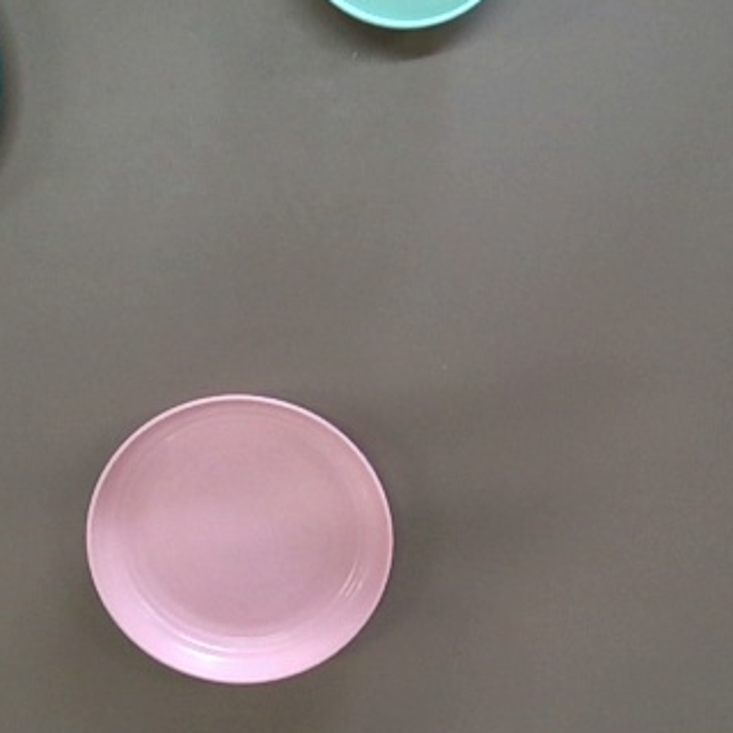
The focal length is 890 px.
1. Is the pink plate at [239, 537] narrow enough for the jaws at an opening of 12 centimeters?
No.
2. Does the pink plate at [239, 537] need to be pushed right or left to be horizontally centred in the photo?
Right.
